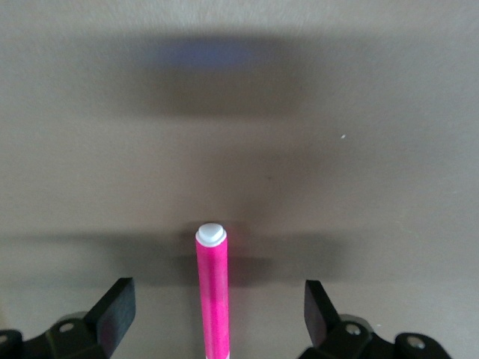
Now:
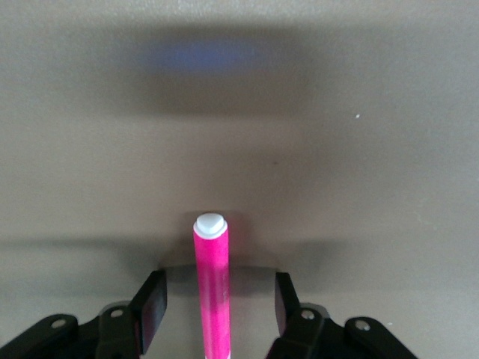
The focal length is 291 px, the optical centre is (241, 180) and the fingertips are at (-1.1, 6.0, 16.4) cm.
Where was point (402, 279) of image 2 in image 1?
[401, 272]
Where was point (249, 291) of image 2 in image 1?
[248, 286]
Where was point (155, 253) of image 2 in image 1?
[153, 248]
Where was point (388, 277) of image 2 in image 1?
[385, 270]
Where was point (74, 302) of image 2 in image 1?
[69, 294]
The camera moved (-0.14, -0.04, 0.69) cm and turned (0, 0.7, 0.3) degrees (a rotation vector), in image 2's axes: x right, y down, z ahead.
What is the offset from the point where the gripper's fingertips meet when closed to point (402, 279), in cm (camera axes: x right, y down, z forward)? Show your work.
Same point in image 1: (401, 272)
Lens distortion: small
Without the rotation = (401, 272) rotated by (0, -0.7, -0.3) degrees = (397, 271)
Disparity in y = 271 - 279 = -8 px, too small to triangulate
Depth by eye ≈ 15.8 cm
Right of the camera ≈ 8.9 cm
Down from the camera ≈ 5.4 cm
Offset = (right, down, depth) - fingertips = (8.9, 5.4, 15.8) - (-1.1, 6.0, 16.4) = (10.0, -0.6, -0.6) cm
If I closed now, would that point be between the fingertips? no
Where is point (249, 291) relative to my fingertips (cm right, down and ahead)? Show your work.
Same point in image 1: (248, 286)
Lens distortion: small
Without the rotation = (248, 286) rotated by (0, -0.7, -0.3) degrees = (245, 286)
Disparity in y = 286 - 291 = -5 px, too small to triangulate
Depth by eye ≈ 15.9 cm
Right of the camera = (x - centre x) * depth / focal length = (249 - 241) * 15.9 / 291 = 0.4 cm
Down from the camera = (y - centre y) * depth / focal length = (291 - 180) * 15.9 / 291 = 6.1 cm
Offset = (right, down, depth) - fingertips = (0.4, 6.1, 15.9) - (-1.1, 6.0, 16.4) = (1.5, 0.1, -0.5) cm
If I closed now, would that point be between the fingertips? yes
